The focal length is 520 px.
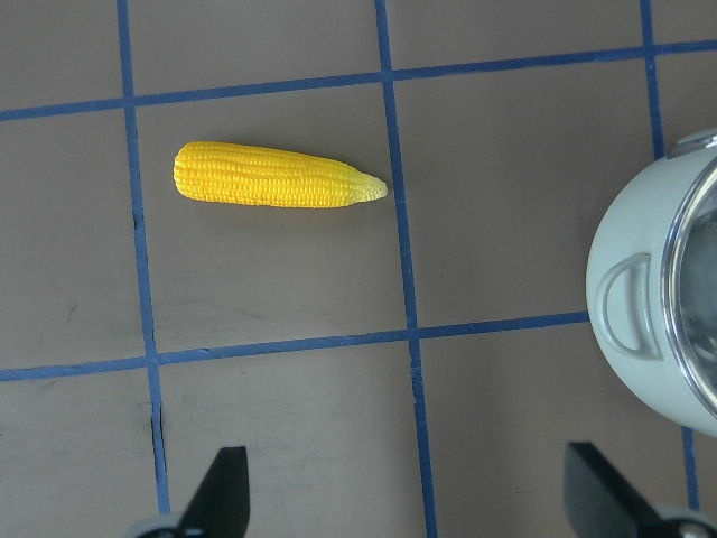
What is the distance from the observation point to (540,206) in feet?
1.554

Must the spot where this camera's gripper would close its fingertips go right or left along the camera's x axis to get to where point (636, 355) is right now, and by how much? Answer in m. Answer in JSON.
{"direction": "right", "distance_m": 0.174}

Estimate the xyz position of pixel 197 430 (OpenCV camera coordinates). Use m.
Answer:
(-0.151, 0.149, 0.473)

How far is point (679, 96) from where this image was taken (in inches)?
18.69

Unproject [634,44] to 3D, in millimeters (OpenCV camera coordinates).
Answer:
(250, -206, 476)

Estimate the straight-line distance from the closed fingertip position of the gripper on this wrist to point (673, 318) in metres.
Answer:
0.256

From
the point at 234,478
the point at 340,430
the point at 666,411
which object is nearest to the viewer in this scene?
the point at 234,478

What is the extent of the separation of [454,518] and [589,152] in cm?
35.5

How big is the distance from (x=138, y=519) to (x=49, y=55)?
1.432 feet

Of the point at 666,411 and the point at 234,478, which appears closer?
the point at 234,478

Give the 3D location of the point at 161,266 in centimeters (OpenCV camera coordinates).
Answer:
(-18.5, -0.2, 47.6)

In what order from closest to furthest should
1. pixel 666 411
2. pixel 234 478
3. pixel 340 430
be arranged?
pixel 234 478, pixel 666 411, pixel 340 430

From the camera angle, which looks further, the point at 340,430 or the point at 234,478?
the point at 340,430

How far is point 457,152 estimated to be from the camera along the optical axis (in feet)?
1.561

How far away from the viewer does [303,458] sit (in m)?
0.472

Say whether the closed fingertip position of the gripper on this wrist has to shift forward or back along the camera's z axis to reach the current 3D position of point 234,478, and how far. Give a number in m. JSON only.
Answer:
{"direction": "back", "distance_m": 0.028}

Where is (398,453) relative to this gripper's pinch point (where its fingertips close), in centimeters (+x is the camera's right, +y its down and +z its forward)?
(2.0, 11.0, 31.0)

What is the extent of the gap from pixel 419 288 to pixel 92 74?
1.188 feet

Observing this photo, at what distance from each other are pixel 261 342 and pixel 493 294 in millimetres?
216

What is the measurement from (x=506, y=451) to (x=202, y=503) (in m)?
0.408

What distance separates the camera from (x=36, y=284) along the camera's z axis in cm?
47.6

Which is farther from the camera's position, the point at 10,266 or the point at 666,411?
the point at 10,266

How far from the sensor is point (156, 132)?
1.571ft

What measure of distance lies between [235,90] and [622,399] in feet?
1.487

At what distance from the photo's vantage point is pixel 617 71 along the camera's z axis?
47.6 centimetres

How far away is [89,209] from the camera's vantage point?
477 millimetres

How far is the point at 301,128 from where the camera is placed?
47.8 cm
